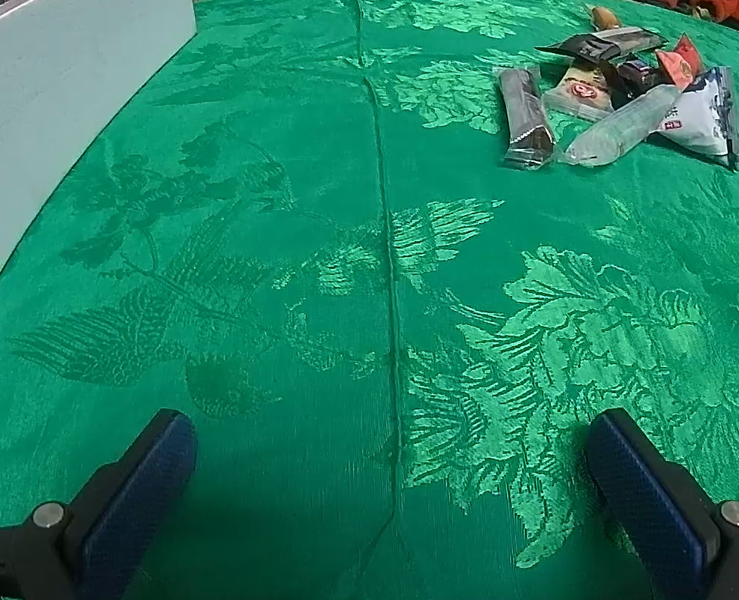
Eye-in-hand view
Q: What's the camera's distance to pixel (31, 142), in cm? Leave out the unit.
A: 18.5
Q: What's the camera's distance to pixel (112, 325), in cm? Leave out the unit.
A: 15.3
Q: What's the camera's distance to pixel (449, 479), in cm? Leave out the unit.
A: 11.6
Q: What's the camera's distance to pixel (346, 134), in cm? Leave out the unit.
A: 22.8
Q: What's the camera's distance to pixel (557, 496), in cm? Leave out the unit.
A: 11.0
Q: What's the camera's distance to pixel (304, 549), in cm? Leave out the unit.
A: 10.5
